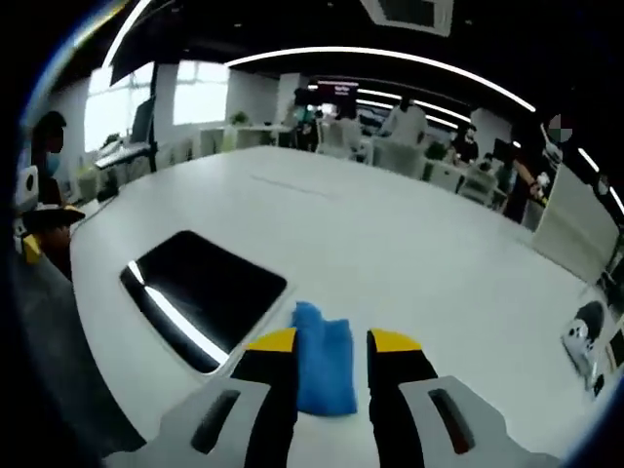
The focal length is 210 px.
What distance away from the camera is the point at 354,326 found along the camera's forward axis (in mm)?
213

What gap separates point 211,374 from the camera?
132 mm

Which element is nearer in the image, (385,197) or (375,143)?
(385,197)

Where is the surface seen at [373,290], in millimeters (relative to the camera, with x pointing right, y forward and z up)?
(69, 265, -69)

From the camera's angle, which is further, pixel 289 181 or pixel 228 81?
pixel 228 81

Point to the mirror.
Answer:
[205,292]

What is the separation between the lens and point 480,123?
137.16 inches

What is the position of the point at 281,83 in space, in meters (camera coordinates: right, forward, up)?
(-1.361, 5.290, 5.114)

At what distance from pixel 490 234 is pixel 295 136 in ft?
13.851

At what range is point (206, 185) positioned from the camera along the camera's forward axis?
51.0cm

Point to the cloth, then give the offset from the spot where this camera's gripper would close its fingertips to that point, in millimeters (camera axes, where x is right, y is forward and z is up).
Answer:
[324, 366], offset (-10, 26, -55)

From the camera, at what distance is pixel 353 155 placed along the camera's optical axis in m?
1.998

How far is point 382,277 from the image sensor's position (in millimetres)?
288

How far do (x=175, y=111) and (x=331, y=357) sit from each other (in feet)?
18.391

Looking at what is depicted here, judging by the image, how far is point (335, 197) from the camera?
1.745ft

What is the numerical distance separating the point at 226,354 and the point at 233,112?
6245 millimetres

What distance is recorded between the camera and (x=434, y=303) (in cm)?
25.1

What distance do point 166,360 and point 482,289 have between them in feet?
1.540

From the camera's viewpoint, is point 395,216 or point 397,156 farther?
point 397,156
